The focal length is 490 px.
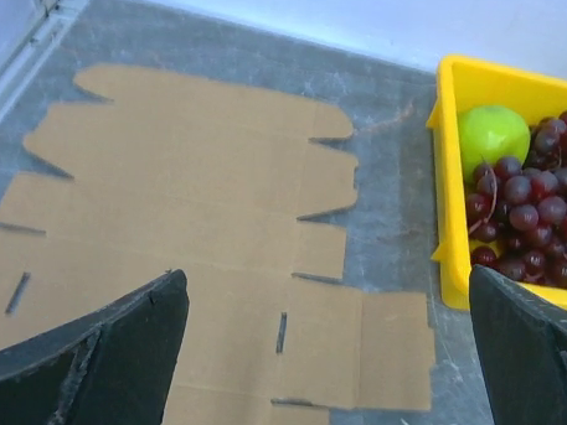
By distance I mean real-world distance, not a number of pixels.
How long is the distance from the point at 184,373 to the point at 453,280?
0.187 m

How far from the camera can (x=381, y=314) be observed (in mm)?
348

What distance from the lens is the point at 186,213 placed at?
1.255 feet

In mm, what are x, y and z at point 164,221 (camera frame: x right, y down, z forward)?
(-89, 7, 377)

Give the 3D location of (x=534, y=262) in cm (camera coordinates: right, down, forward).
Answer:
(19.2, 3.8, 35.4)

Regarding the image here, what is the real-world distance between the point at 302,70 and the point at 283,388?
31.6 cm

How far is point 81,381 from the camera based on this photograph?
3.55 inches

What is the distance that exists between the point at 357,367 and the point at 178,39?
0.361 meters

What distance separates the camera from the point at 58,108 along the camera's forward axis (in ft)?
1.397

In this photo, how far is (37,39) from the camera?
48.8 centimetres

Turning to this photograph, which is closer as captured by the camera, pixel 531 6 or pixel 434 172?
pixel 434 172

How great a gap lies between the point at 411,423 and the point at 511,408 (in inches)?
8.91

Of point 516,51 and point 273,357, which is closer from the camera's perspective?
point 273,357

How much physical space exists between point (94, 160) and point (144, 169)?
0.127 ft

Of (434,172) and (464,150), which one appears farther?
(434,172)

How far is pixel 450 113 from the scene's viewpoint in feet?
1.301

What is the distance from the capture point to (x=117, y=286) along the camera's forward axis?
344 mm

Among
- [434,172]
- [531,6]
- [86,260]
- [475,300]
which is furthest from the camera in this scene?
[531,6]

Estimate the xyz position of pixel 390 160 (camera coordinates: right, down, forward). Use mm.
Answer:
(99, -48, 442)

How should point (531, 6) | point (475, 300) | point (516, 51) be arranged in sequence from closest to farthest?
point (475, 300) → point (531, 6) → point (516, 51)

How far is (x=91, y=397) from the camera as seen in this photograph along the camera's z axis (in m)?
0.094

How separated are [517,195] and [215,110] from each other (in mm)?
267

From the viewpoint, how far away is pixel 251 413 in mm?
307
